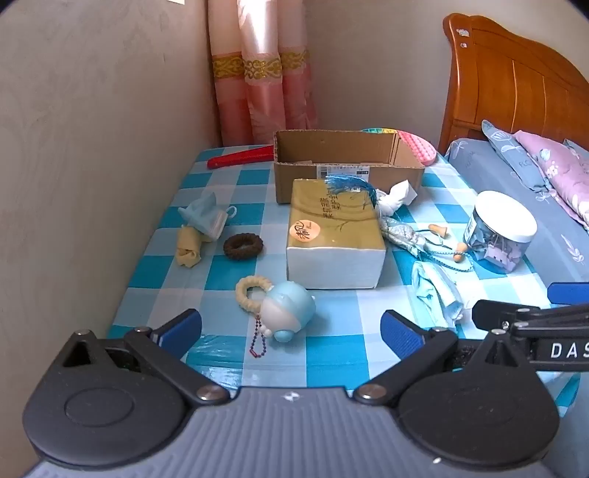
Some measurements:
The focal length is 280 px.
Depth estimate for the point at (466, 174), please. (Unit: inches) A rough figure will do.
36in.
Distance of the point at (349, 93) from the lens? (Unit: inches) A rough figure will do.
Maybe 42in.
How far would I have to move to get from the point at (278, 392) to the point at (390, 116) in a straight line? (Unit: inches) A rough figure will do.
It's about 53in.
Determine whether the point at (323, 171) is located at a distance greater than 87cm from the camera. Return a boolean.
false
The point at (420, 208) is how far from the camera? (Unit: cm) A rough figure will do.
Roughly 40cm.
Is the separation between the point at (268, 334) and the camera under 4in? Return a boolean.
false
